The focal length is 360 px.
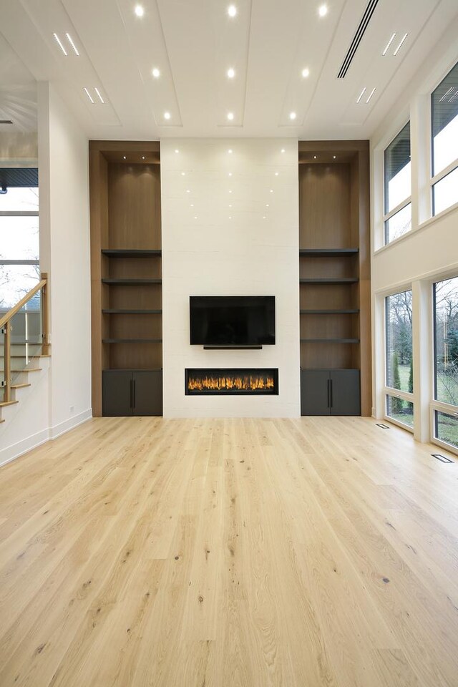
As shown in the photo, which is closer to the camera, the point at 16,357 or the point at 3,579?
the point at 3,579

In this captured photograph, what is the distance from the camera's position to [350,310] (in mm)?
5703

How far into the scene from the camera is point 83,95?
459 cm

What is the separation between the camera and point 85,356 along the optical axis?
17.9 feet

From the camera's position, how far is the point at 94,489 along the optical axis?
9.20 feet

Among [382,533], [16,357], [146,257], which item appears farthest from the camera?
[146,257]

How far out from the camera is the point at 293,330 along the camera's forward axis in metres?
5.67

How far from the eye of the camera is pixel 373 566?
1794 mm

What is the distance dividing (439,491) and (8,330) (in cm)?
415

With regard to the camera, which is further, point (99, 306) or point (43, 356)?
point (99, 306)

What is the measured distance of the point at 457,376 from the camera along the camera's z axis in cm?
366

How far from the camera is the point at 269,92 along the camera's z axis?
4535mm

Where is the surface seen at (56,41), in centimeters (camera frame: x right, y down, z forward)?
(-181, -316, 375)

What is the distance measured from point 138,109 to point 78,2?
1.56 meters

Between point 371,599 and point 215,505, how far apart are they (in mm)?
1196

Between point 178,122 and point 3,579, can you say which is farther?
point 178,122

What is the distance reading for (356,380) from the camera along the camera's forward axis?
18.6 feet

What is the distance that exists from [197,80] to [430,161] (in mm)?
2904

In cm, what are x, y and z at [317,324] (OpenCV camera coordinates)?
(149, -32, 604)

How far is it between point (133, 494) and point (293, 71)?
480 cm

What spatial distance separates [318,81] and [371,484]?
4.57 m

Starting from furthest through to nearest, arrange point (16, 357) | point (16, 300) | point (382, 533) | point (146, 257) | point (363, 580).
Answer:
point (146, 257), point (16, 300), point (16, 357), point (382, 533), point (363, 580)

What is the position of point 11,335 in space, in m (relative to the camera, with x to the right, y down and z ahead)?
(-2.24, -0.08, 3.69)
